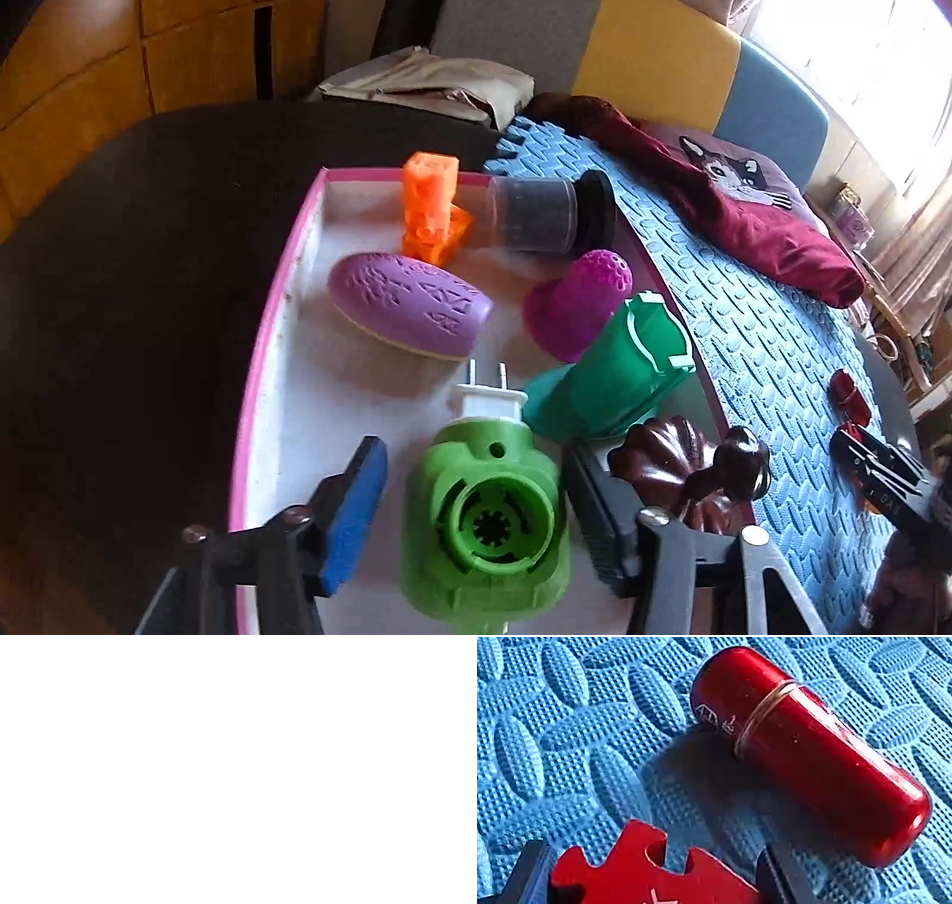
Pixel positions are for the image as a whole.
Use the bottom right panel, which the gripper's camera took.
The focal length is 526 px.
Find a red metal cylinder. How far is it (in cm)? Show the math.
Position in the image: (809, 751)
Opposite edges: (778, 789), (838, 719)
Span in the image = √((838 − 778)² + (789 − 719)²) = 92 px
True span ≈ 2.3 cm
Distance from the camera = focal length × true span ÷ span in the image = 526 × 2.3 ÷ 92 = 13.2 cm
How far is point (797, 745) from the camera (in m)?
0.12
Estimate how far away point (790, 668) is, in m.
0.17
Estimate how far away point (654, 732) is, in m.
0.15
